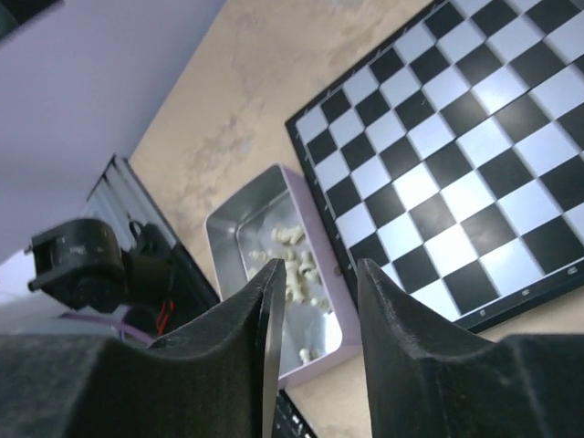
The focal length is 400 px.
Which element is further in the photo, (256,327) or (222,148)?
(222,148)

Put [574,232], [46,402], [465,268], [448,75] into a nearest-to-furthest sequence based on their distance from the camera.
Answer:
[46,402] < [574,232] < [465,268] < [448,75]

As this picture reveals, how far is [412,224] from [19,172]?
23.69 inches

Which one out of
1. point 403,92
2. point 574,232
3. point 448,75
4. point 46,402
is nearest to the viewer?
point 46,402

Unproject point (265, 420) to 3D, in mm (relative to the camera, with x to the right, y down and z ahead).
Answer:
(-6, 45, 89)

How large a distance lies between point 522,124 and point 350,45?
0.727 feet

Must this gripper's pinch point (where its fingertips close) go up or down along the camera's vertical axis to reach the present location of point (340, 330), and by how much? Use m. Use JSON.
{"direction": "down", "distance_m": 0.070}

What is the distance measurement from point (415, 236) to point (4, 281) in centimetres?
39.2

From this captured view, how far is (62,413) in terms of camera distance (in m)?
0.031

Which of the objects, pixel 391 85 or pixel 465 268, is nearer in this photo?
pixel 465 268

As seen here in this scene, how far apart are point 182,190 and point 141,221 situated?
88mm

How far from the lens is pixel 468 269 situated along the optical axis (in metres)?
0.282

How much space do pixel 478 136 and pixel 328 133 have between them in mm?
150

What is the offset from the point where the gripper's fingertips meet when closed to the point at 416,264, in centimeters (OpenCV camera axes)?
(8.8, 1.8, 15.9)

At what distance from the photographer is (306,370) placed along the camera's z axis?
1.104 feet

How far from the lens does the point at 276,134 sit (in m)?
0.472

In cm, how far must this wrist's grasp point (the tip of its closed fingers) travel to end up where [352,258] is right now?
20.3

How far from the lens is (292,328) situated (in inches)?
15.12

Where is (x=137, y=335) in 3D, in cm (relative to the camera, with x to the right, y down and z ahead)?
(-18.9, 14.3, 50.1)

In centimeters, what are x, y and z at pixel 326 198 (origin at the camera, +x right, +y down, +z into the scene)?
(3.4, -2.0, 38.2)

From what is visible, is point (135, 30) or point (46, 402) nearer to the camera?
point (46, 402)

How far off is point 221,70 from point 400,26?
0.945 feet

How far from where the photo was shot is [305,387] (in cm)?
36.3

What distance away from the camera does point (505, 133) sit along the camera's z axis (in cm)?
29.0

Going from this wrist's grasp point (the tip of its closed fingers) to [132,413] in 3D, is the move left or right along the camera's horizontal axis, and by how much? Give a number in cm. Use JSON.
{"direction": "left", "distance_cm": 2.6}

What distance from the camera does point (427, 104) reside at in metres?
0.338

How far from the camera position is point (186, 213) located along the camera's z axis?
21.36 inches
